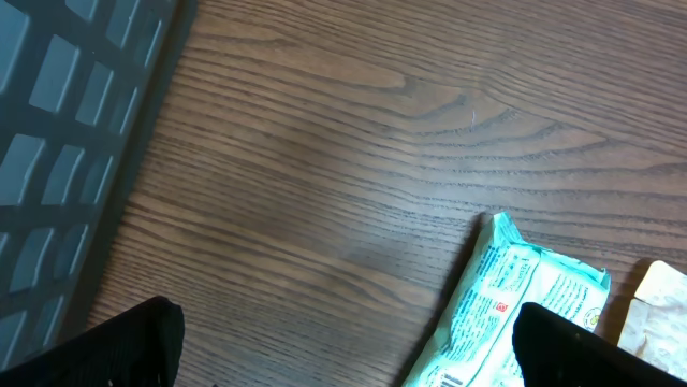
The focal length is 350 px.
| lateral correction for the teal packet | right |
